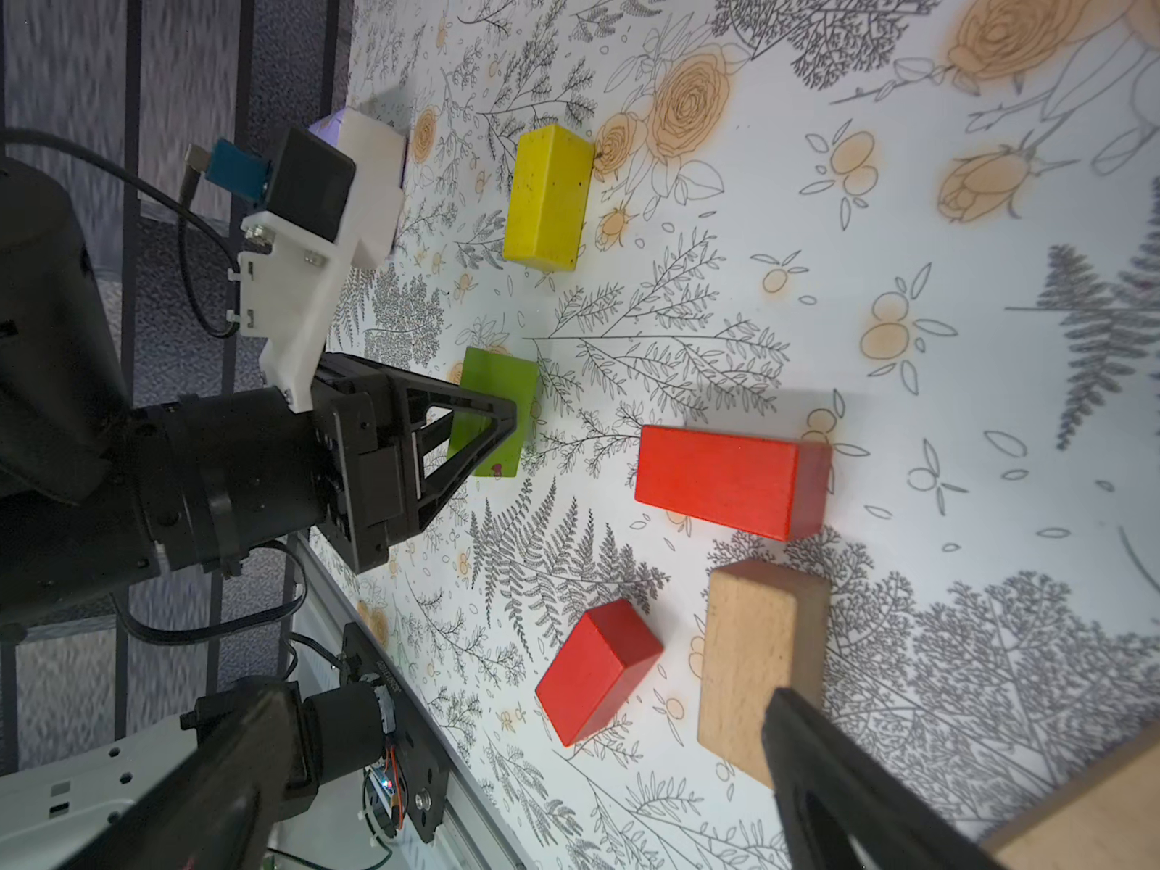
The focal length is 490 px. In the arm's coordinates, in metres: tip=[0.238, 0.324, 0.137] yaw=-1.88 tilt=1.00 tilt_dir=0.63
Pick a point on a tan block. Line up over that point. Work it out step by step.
Tan block: at (766, 611)
Going straight down, the gripper lands at: (762, 621)
Offset right in the image ≈ 0.001 m
Offset up in the image ≈ 0.003 m
Image right, in the arm's axes = (cos(yaw), sin(yaw)) = (cos(-1.88), sin(-1.88)) = (-0.304, -0.953)
Image up, in the arm's axes = (-sin(yaw), cos(yaw)) = (0.953, -0.304)
Move = offset right * image right + offset up * image up = 0.001 * (-0.304, -0.953) + 0.003 * (0.953, -0.304) = (0.003, -0.002) m
Goal = tip + move = (0.238, 0.324) + (0.003, -0.002) = (0.241, 0.322) m
Length of the move = sqrt(0.003^2 + (-0.002)^2) = 0.004 m
Lined up before the move (within 0.02 m)? 0.004 < 0.02, so yes
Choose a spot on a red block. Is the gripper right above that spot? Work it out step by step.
Red block: at (611, 647)
Going straight down, the gripper lands at: (762, 621)
Offset right in the image ≈ -0.065 m
Offset up in the image ≈ -0.025 m
Image right, in the arm's axes = (cos(yaw), sin(yaw)) = (cos(-1.88), sin(-1.88)) = (-0.304, -0.953)
Image up, in the arm's axes = (-sin(yaw), cos(yaw)) = (0.953, -0.304)
Move = offset right * image right + offset up * image up = -0.065 * (-0.304, -0.953) + (-0.025) * (0.953, -0.304) = (-0.004, 0.070) m
Goal = tip + move = (0.238, 0.324) + (-0.004, 0.070) = (0.234, 0.394) m
Length of the move = sqrt((-0.004)^2 + 0.070^2) = 0.070 m
Lined up (within 0.02 m)? 0.070 >= 0.02, so no
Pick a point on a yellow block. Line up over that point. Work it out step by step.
Yellow block: at (539, 233)
Going straight down, the gripper lands at: (762, 621)
Offset right in the image ≈ -0.105 m
Offset up in the image ≈ 0.155 m
Image right, in the arm's axes = (cos(yaw), sin(yaw)) = (cos(-1.88), sin(-1.88)) = (-0.304, -0.953)
Image up, in the arm's axes = (-sin(yaw), cos(yaw)) = (0.953, -0.304)
Move = offset right * image right + offset up * image up = -0.105 * (-0.304, -0.953) + 0.155 * (0.953, -0.304) = (0.180, 0.053) m
Goal = tip + move = (0.238, 0.324) + (0.180, 0.053) = (0.418, 0.377) m
Length of the move = sqrt(0.180^2 + 0.053^2) = 0.188 m
Lined up before the move (within 0.02 m)? 0.188 >= 0.02, so no
